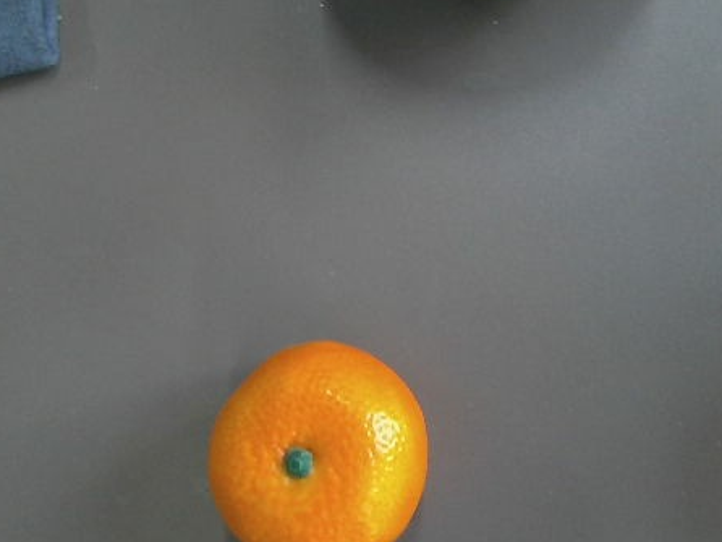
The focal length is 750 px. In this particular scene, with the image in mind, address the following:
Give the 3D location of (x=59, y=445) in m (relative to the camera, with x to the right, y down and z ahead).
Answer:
(-0.116, 0.067, 0.297)

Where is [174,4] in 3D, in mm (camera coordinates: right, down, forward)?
(-81, -116, 323)

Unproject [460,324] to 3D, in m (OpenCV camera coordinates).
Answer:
(0.037, 0.020, 0.280)

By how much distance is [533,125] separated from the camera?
11.36 inches

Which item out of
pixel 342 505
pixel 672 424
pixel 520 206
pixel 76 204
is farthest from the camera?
pixel 76 204

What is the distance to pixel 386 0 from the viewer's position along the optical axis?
30.7 centimetres

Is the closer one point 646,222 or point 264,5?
point 646,222

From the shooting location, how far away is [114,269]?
1.003 feet

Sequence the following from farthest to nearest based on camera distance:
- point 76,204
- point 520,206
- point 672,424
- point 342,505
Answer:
point 76,204, point 520,206, point 672,424, point 342,505

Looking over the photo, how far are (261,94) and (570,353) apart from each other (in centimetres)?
16.1

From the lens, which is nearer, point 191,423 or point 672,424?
point 672,424

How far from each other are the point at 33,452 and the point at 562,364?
0.670 feet

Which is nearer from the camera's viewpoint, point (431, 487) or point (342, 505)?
point (342, 505)

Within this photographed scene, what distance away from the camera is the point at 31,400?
30.2 cm

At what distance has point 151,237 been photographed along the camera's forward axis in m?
0.306

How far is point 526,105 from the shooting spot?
0.290 m

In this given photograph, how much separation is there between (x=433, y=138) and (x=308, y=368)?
111mm

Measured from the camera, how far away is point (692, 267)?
10.64 inches

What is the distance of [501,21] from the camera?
298mm

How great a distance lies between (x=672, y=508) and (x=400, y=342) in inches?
4.37

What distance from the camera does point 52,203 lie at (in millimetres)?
315

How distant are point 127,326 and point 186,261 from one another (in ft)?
0.112

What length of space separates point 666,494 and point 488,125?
0.492 feet
